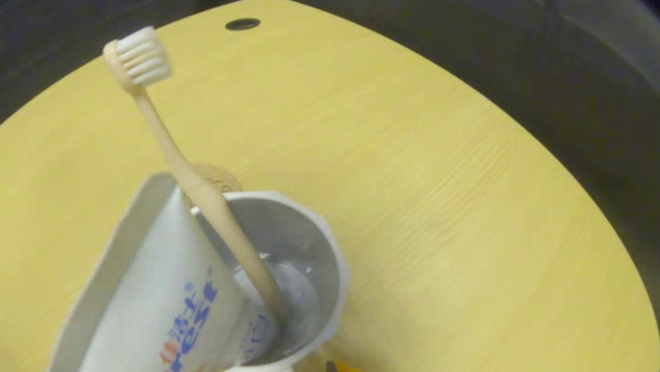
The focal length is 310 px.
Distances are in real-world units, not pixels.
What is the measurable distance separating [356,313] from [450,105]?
0.30m

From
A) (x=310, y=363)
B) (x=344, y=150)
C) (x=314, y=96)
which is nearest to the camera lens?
(x=310, y=363)

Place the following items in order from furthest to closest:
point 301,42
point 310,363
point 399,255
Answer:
1. point 301,42
2. point 399,255
3. point 310,363

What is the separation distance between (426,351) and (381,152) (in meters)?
0.21

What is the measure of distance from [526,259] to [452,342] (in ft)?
0.41

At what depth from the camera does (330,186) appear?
0.26m

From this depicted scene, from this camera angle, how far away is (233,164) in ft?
0.86

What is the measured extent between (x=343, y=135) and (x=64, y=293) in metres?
0.33

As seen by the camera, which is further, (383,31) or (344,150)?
(383,31)

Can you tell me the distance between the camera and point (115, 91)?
1.035 ft

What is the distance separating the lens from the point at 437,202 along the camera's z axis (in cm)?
26.6

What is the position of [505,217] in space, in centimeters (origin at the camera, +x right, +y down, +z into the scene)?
(18.2, 2.9, 26.8)

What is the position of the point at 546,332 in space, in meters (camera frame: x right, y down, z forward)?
(0.223, 0.149, 0.203)

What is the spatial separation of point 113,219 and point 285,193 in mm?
165

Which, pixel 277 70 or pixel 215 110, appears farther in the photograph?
pixel 277 70

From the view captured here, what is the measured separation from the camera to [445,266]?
23.3 centimetres

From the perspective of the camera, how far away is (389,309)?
209 millimetres

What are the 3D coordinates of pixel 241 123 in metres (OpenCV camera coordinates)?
(-0.088, -0.075, 0.291)

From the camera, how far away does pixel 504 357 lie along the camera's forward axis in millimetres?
190

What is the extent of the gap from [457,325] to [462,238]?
87 mm

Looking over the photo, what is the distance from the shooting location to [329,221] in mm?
243

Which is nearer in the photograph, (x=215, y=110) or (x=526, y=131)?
(x=215, y=110)

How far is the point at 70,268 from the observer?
188mm
